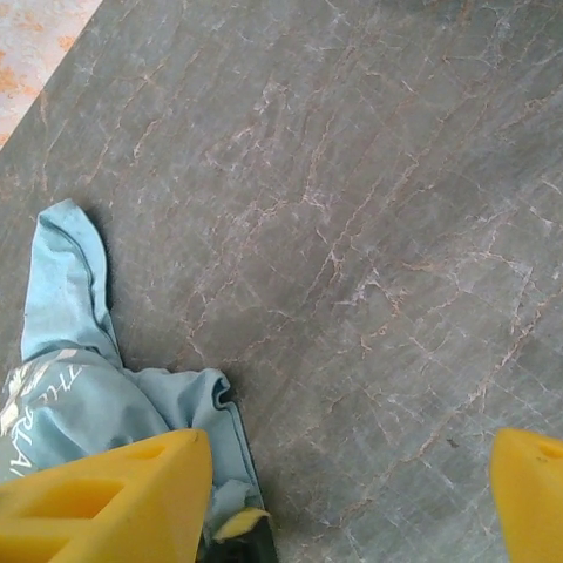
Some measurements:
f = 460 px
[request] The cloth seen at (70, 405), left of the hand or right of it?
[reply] The cloth seen at (70, 405) lies to the gripper's left.
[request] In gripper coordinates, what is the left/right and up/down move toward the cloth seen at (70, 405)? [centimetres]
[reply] The alignment correction needed for the cloth seen at (70, 405) in the gripper's frame is 20.1 cm left and 15.4 cm down.
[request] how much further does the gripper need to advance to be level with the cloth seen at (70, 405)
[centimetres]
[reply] Along the gripper's pointing direction, the cloth seen at (70, 405) lies ahead of the fingertips by 18.6 cm.
